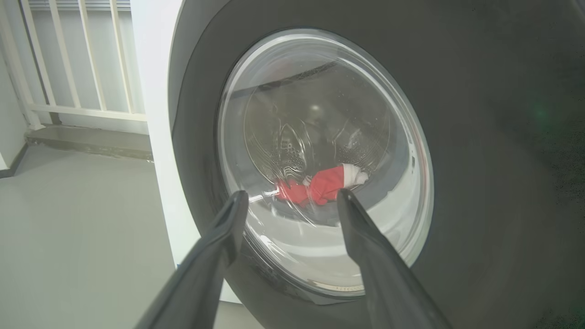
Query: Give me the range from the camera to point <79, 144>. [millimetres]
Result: About 1295 millimetres.
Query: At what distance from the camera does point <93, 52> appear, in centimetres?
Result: About 112.8 centimetres.
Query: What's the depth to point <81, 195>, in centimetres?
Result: About 97.0 centimetres.
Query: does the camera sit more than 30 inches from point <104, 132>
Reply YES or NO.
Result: YES.
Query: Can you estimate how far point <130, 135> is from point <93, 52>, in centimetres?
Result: About 49.7 centimetres.
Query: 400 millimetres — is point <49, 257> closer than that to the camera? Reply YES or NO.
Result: NO.
